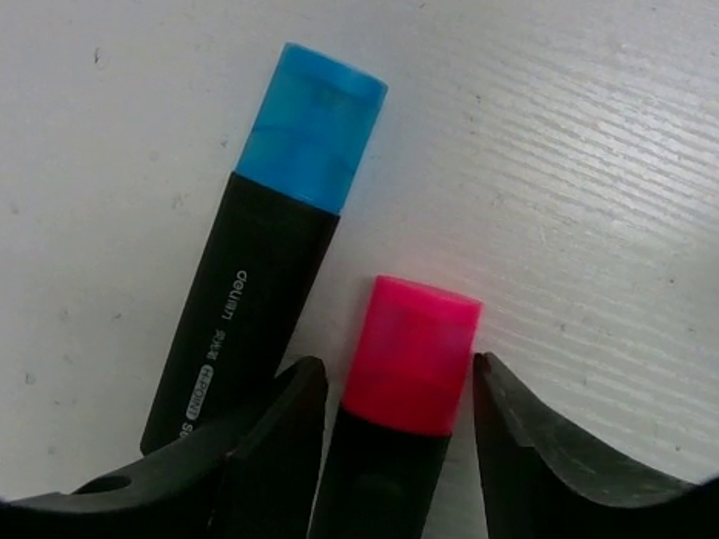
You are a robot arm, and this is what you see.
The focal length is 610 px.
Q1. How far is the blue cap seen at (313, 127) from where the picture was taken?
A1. Approximately 0.134m

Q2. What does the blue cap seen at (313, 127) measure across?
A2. Approximately 0.025m

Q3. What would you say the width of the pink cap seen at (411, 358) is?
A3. Approximately 0.025m

